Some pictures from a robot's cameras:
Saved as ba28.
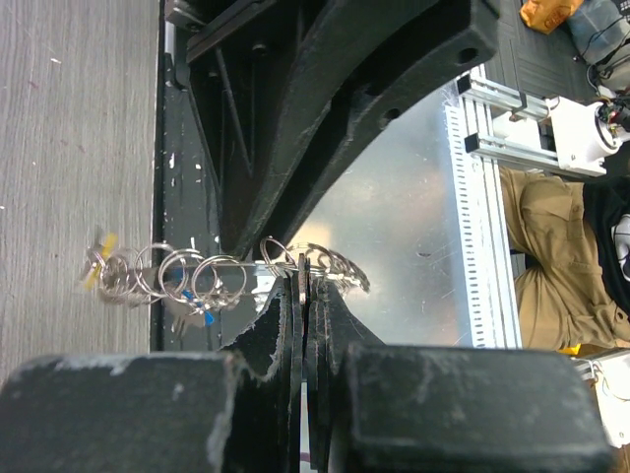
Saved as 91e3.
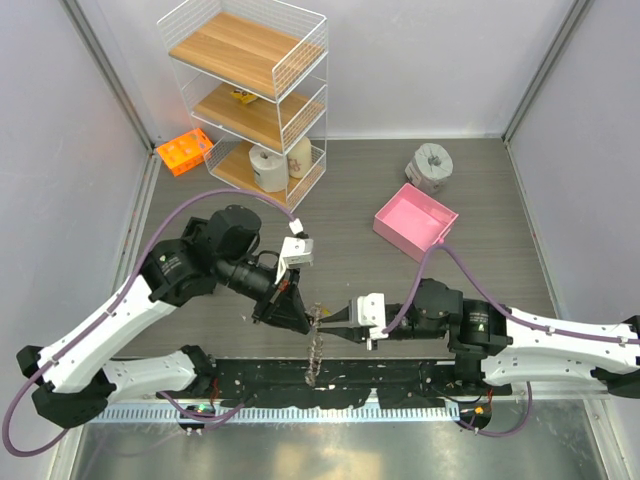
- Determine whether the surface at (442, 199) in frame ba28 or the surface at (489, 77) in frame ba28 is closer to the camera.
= surface at (442, 199) in frame ba28
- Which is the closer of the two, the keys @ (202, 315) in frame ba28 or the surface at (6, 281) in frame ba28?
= surface at (6, 281) in frame ba28
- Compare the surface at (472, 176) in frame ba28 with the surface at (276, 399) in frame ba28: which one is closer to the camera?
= surface at (276, 399) in frame ba28
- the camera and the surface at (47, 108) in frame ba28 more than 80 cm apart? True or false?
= False
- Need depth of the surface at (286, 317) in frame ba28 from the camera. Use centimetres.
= 10.0
